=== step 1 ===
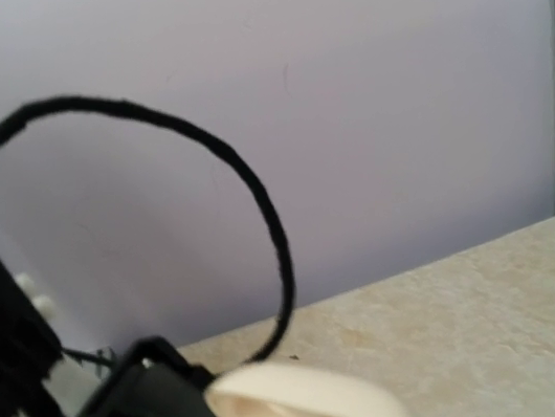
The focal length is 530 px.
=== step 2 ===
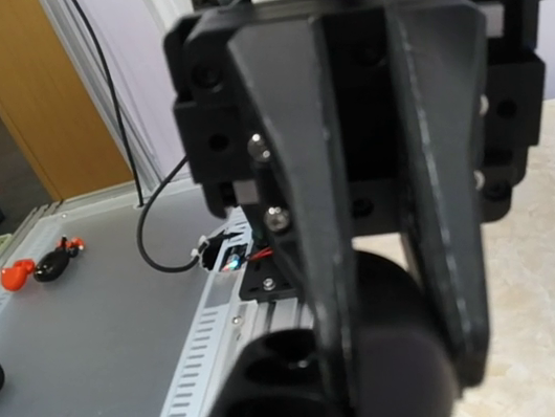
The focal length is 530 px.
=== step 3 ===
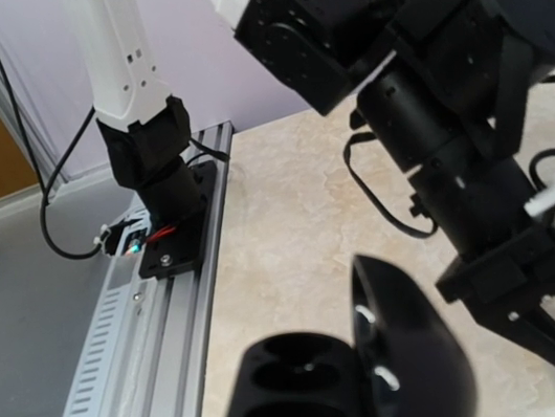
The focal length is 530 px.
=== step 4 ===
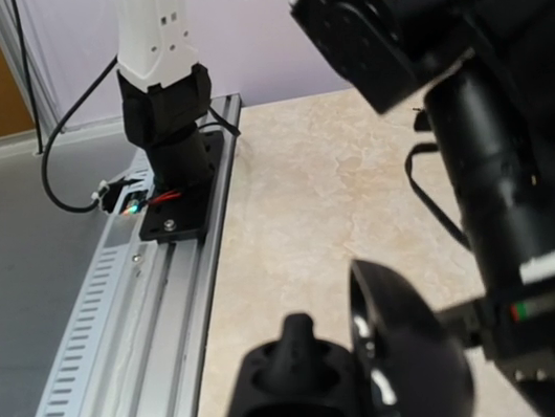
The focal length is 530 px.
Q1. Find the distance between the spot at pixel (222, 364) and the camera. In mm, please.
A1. 390 mm

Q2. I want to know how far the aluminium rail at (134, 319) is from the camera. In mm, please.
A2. 441 mm

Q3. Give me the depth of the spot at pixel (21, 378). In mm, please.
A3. 411 mm

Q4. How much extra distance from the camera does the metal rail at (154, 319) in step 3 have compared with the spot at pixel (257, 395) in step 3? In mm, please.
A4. 400 mm

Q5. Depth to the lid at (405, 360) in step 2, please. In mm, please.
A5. 68 mm

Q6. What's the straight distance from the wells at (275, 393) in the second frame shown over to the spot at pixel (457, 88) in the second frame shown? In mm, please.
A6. 64 mm

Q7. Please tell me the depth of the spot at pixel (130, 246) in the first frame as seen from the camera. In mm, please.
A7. 670 mm

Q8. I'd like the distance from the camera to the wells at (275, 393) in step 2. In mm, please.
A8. 76 mm

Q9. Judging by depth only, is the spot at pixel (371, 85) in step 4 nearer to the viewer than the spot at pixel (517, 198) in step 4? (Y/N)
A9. N

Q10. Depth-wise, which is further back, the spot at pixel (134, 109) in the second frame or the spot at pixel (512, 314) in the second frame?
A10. the spot at pixel (134, 109) in the second frame

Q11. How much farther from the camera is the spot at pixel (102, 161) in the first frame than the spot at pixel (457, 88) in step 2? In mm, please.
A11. 521 mm

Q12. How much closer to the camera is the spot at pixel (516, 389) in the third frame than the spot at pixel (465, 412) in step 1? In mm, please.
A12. 181 mm

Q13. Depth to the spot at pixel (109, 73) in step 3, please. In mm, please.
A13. 465 mm

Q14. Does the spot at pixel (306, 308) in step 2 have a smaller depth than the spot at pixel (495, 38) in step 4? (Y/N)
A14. N

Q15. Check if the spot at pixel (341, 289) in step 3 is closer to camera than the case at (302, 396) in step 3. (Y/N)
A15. N

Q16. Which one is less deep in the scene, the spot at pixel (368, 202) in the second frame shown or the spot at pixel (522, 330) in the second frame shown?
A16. the spot at pixel (368, 202) in the second frame shown

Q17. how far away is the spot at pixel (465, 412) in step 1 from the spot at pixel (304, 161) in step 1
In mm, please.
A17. 356 mm

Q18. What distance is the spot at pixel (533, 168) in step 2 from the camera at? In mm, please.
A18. 526 mm

